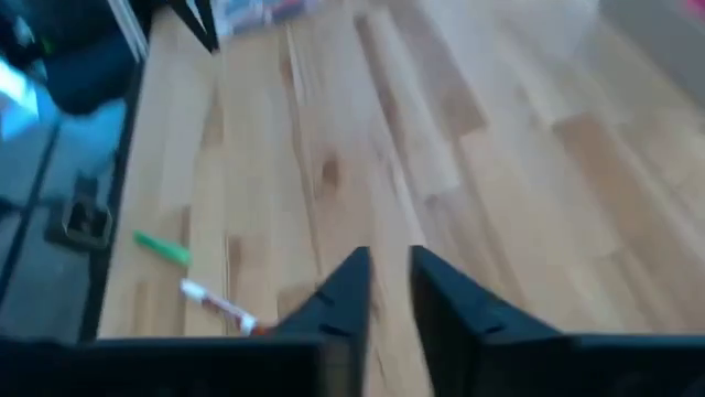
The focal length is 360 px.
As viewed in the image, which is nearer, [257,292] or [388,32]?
[257,292]

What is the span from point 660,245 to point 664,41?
0.169 metres

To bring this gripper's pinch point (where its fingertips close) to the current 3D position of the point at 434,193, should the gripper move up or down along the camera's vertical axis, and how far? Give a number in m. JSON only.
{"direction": "up", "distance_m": 0.023}

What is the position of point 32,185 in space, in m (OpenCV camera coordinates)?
(-1.781, -0.071, 1.923)

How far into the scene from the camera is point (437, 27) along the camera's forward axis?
403 mm

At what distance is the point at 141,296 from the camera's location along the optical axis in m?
0.338

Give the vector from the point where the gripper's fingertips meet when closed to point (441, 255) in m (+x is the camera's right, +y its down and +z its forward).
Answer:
(0.054, 0.026, 0.170)

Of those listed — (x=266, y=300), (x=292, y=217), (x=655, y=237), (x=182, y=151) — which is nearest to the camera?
(x=655, y=237)

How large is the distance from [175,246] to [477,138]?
1.016 feet

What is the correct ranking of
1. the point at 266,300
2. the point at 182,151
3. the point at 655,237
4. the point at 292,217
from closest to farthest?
the point at 655,237 < the point at 266,300 < the point at 292,217 < the point at 182,151

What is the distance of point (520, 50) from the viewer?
13.95 inches

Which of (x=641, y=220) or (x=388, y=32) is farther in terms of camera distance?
(x=388, y=32)

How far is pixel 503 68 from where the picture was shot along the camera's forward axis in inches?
13.75

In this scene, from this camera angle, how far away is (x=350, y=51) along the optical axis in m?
0.424

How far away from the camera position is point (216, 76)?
1.555ft

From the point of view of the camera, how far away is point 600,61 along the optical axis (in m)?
0.323

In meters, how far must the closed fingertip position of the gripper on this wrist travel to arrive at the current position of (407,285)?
0.175

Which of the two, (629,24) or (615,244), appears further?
(629,24)

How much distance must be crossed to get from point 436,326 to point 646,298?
231mm

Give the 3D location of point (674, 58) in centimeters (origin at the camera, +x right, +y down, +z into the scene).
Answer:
(25.1, -11.1, 28.1)

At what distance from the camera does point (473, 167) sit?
0.308m

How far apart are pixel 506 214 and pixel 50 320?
44.2 cm

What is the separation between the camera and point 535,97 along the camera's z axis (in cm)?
32.4

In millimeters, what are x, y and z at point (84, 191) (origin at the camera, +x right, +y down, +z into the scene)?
(-297, -8, 382)

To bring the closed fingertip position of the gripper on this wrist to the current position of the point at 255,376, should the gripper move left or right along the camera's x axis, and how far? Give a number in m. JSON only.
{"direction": "left", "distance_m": 0.021}

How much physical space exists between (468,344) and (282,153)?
1.110 ft

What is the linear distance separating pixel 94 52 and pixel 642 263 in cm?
84.8
